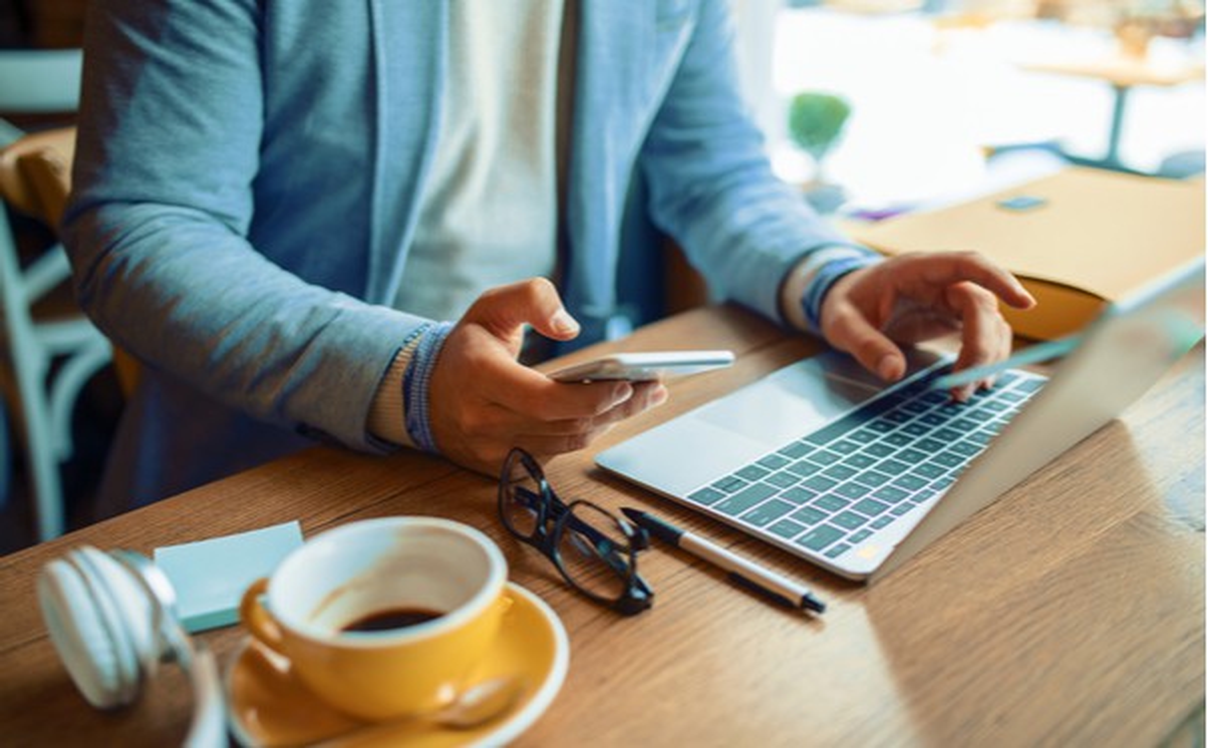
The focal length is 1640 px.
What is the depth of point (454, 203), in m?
1.339
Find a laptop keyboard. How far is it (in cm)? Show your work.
Position in the image: (865, 466)
Opposite edges: (737, 522), (1042, 382)
Span in pixels = √((1042 − 737)² + (522 − 382)²) = 336 px
Actual span ≈ 21.0 cm
Depth = focal length × actual span ÷ span in pixels = 1640 × 21.0 ÷ 336 = 102.5 cm
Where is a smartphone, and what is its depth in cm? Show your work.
Position in the image: (645, 365)
Opposite edges: (550, 374), (733, 357)
Span in pixels = √((733 − 550)² + (374 − 357)²) = 184 px
Actual span ≈ 10.3 cm
Depth = focal length × actual span ÷ span in pixels = 1640 × 10.3 ÷ 184 = 91.8 cm
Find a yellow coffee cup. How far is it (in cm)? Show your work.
Position in the image: (384, 612)
Opposite edges: (251, 632), (504, 594)
Span in pixels = √((504 − 251)² + (632 − 594)²) = 256 px
Actual span ≈ 12.4 cm
Depth = focal length × actual span ÷ span in pixels = 1640 × 12.4 ÷ 256 = 79.4 cm
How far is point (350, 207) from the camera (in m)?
1.268
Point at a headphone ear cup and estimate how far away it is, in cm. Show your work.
Position in the image: (93, 626)
Opposite edges: (69, 552), (119, 704)
Span in pixels = √((119 − 69)² + (704 − 552)²) = 160 px
Actual span ≈ 7.7 cm
Depth = focal length × actual span ÷ span in pixels = 1640 × 7.7 ÷ 160 = 78.9 cm
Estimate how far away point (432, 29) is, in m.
1.241
